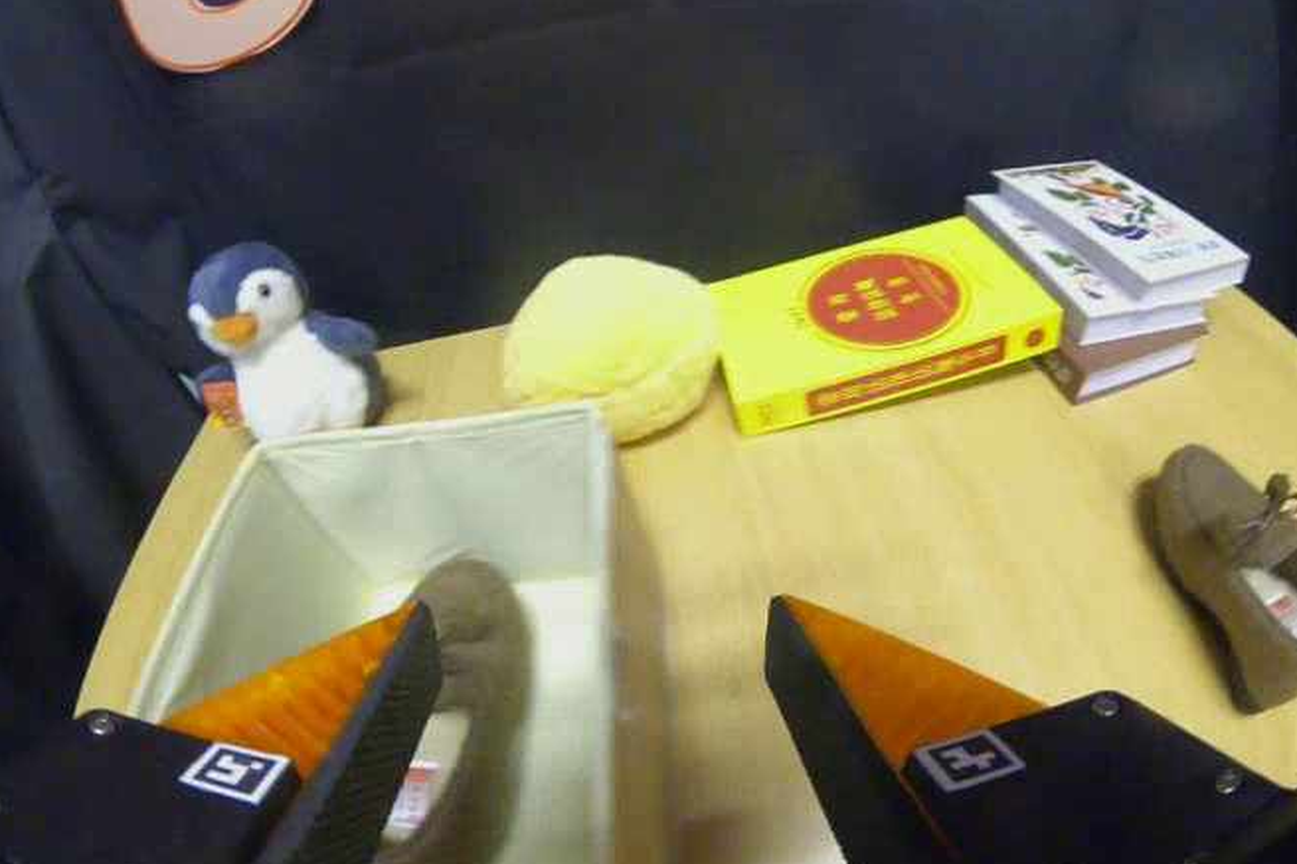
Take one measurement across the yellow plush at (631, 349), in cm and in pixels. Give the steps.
True size ≈ 14.6 cm
Endpoints: (520, 309), (708, 377)
Size in pixels = sqrt((708 - 520)^2 + (377 - 309)^2) = 200 px
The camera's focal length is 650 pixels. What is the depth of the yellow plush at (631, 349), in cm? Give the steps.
Depth = focal length * true size / size in pixels = 650 * 14.6 / 200 = 47.5 cm
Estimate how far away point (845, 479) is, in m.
0.419
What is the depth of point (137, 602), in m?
0.427
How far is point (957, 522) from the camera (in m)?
0.363
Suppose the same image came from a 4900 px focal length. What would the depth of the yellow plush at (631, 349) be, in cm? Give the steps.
Depth = focal length * true size / size in pixels = 4900 * 14.6 / 200 = 357.7 cm
